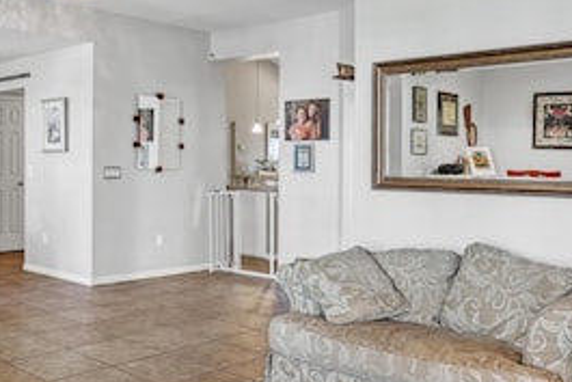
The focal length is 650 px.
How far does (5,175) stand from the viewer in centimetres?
779

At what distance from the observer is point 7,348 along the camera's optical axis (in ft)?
13.4

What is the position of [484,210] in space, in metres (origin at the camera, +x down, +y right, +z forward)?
(0.10, 1.02, 3.90)

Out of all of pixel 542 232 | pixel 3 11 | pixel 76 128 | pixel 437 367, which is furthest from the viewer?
pixel 76 128

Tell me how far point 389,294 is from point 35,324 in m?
2.68

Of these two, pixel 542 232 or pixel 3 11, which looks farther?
pixel 3 11

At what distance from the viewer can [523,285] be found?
3380 millimetres

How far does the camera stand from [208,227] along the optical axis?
7326 mm

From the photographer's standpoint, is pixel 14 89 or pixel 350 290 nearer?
pixel 350 290

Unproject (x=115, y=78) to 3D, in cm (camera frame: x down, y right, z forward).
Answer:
(-112, -170, 623)

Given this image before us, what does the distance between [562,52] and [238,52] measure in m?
3.82

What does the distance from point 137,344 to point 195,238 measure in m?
2.89

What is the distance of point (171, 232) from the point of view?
6.96 m

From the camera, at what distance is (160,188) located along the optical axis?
268 inches

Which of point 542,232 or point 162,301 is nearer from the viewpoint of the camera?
point 542,232

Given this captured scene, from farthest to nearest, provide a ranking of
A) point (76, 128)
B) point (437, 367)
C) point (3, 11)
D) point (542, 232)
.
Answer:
1. point (76, 128)
2. point (3, 11)
3. point (542, 232)
4. point (437, 367)

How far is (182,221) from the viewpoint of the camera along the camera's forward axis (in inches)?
278

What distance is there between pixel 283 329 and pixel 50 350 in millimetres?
1724

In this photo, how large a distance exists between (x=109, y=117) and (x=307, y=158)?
6.45 feet

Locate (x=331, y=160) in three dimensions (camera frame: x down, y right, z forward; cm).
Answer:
(-29, 36, 626)

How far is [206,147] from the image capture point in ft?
23.8

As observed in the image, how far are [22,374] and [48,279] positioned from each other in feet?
9.52

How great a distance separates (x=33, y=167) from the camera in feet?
22.2
